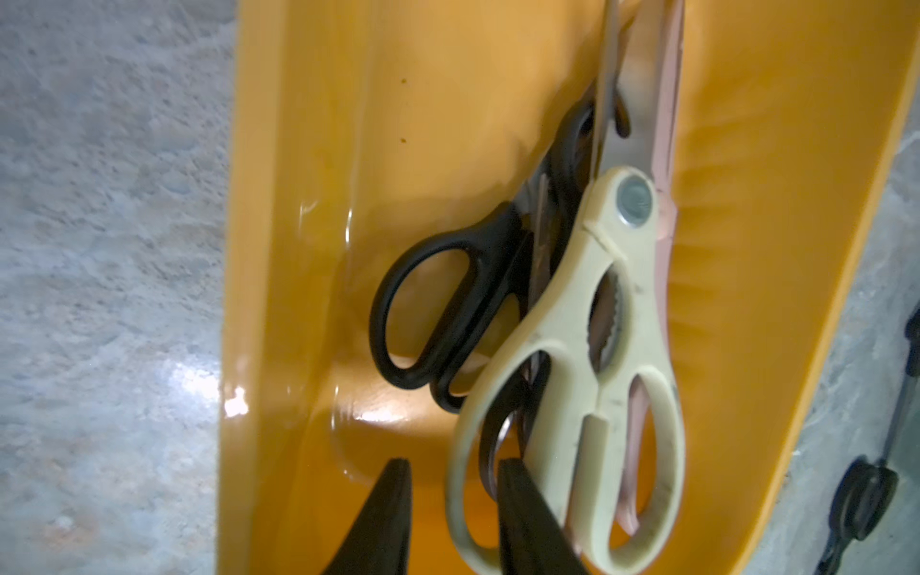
the shears at (x=612, y=308) horizontal side vs hand	Right.
measured depth of the shears at (x=612, y=308)	10 centimeters.
up/down move to align with the shears at (x=612, y=308) (tool frame)	4 centimeters up.
